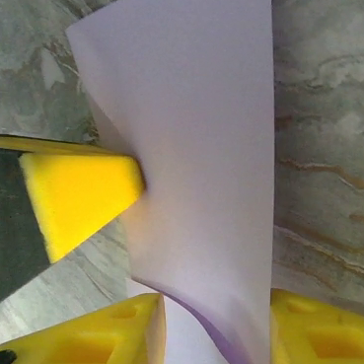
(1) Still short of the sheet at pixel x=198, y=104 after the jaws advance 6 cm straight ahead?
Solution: no
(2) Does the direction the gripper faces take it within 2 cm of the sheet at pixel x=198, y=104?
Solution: no
